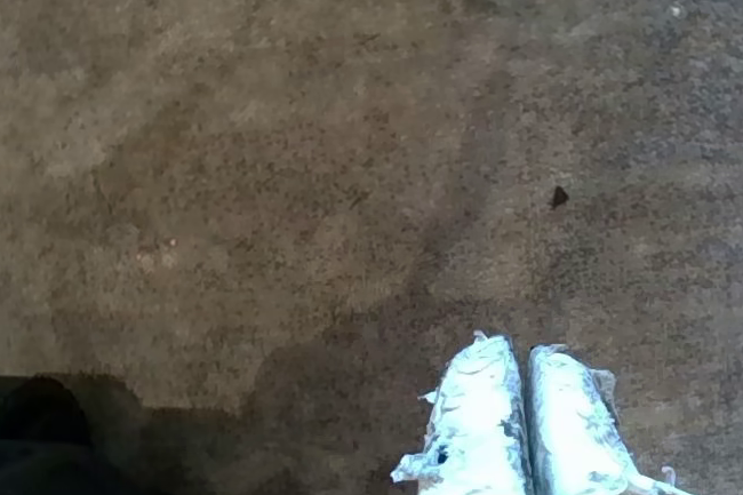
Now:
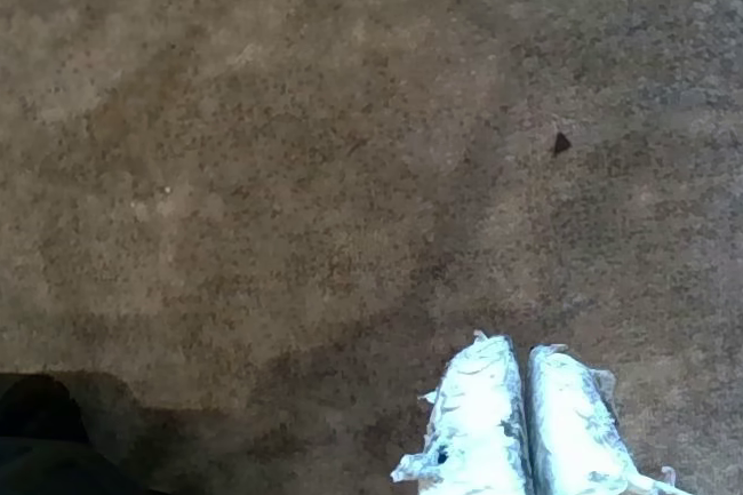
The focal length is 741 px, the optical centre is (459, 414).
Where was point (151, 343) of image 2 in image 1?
[157, 391]
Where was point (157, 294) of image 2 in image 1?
[162, 343]
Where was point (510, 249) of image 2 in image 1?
[509, 299]
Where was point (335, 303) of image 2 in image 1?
[338, 352]
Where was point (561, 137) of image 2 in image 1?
[559, 190]
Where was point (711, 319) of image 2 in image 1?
[708, 366]
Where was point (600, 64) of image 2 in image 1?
[597, 119]
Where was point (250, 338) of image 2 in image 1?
[254, 386]
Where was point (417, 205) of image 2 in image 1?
[418, 256]
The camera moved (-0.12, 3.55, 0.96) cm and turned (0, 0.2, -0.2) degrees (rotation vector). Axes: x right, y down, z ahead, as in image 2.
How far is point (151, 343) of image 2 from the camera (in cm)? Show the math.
Match in image 1: (157, 391)
Lens distortion: small
With the camera's turn undone = (157, 391) rotated by (0, -0.2, 0.2) degrees = (154, 390)
Shift in y = 390 - 343 = 47 px
Pixels from centre = 390 - 414 = -24 px
Depth = (focal length × move down - pixels from centre × move ahead) / shift = (741 × 3.55 - (-24) × 0.96) / 47 = (2630.55 - (-23.04)) / 47 = 2653.59 / 47 = 56.5 cm
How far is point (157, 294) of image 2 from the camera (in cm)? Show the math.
Match in image 1: (162, 343)
Lens distortion: small
With the camera's turn undone = (162, 343) rotated by (0, -0.2, 0.2) degrees = (159, 342)
Shift in y = 342 - 294 = 48 px
Pixels from centre = 342 - 414 = -72 px
Depth = (focal length × move down - pixels from centre × move ahead) / shift = (741 × 3.55 - (-72) × 0.96) / 48 = (2630.55 - (-69.12)) / 48 = 2699.67 / 48 = 56.2 cm
